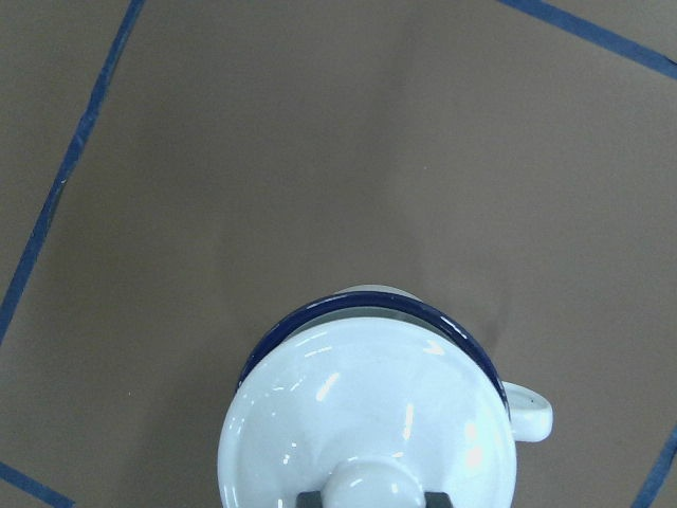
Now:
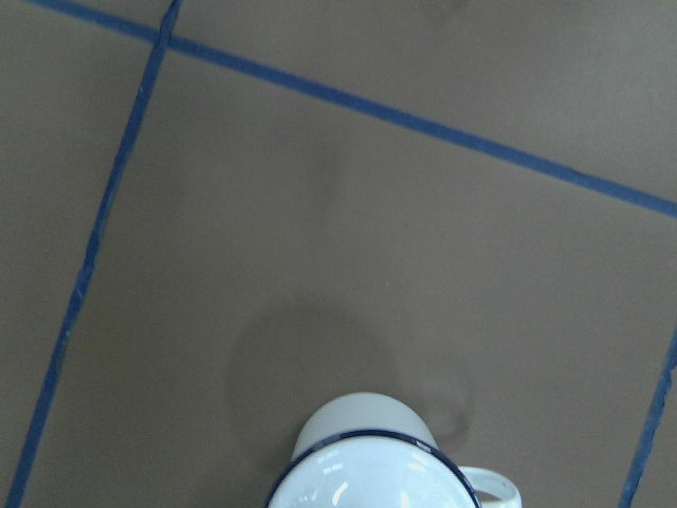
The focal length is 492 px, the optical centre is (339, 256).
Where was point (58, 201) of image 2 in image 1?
[68, 34]
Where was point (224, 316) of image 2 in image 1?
[235, 183]
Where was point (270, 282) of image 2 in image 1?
[290, 150]
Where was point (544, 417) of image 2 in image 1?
[585, 342]
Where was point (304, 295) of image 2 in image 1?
[327, 170]
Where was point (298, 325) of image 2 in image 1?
[316, 203]
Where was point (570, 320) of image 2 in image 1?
[634, 234]
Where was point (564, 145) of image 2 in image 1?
[658, 26]
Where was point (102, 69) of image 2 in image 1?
out of view
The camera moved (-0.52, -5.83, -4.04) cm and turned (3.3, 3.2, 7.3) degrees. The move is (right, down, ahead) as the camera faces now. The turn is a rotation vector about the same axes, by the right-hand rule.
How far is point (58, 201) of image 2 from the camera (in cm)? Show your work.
Same point in image 1: (68, 34)
Lens distortion: small
Corrected for the turn = (68, 34) rotated by (-3.3, -3.2, -7.3) degrees = (13, 98)
Shift in y = 98 - 201 = -103 px
Pixels from centre = 98 - 256 = -158 px
Depth = (focal length × move down - pixels from centre × move ahead) / shift = (492 × (-5.83) - (-158) × (-4.04)) / (-103) = (-2868.36 - 638.32) / (-103) = -3506.68 / (-103) = 34.0 cm
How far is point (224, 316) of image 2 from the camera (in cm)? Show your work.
Same point in image 1: (235, 183)
Lens distortion: small
Corrected for the turn = (235, 183) rotated by (-3.3, -3.2, -7.3) degrees = (200, 226)
Shift in y = 226 - 316 = -90 px
Pixels from centre = 226 - 256 = -30 px
Depth = (focal length × move down - pixels from centre × move ahead) / shift = (492 × (-5.83) - (-30) × (-4.04)) / (-90) = (-2868.36 - 121.2) / (-90) = -2989.56 / (-90) = 33.2 cm
